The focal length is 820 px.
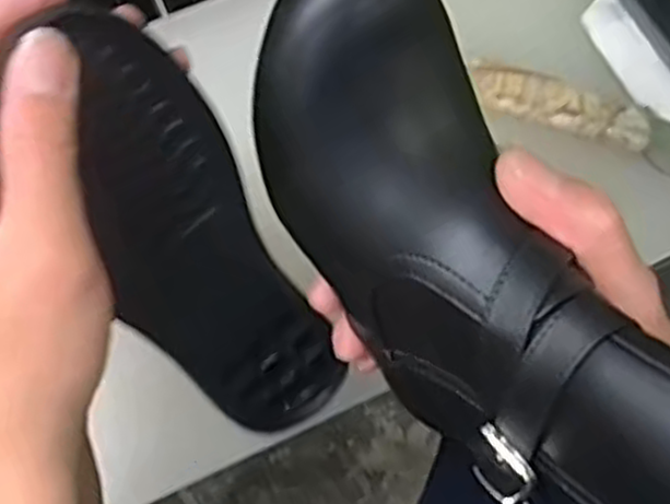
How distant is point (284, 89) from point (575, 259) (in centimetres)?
10.6

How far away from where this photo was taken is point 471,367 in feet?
0.863

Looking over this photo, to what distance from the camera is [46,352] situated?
24.1 centimetres

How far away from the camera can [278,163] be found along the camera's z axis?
271 millimetres

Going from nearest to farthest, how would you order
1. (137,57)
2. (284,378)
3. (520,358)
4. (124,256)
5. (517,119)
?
(520,358), (137,57), (124,256), (284,378), (517,119)

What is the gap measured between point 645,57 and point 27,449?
379 millimetres

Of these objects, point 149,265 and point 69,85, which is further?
point 149,265

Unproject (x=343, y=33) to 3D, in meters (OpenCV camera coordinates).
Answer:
(0.003, -0.067, 0.249)

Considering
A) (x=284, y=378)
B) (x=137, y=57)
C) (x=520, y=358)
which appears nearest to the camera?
(x=520, y=358)

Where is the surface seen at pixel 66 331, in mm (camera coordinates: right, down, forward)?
(-80, 24, 243)

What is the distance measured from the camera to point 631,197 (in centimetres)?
46.3

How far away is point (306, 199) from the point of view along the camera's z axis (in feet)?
0.901

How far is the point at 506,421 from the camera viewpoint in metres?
0.256

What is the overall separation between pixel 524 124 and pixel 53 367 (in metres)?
0.298

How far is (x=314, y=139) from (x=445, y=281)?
0.061m

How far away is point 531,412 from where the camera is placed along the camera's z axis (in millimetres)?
247

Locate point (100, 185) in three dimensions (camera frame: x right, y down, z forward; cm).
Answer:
(-8.4, -2.4, 29.0)

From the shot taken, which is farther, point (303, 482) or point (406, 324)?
point (303, 482)

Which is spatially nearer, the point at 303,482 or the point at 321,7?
the point at 321,7

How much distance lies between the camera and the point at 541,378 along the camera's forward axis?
0.239 m

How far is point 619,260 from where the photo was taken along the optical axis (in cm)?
26.0

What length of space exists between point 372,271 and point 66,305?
101 millimetres

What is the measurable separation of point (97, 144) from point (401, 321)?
0.401 ft
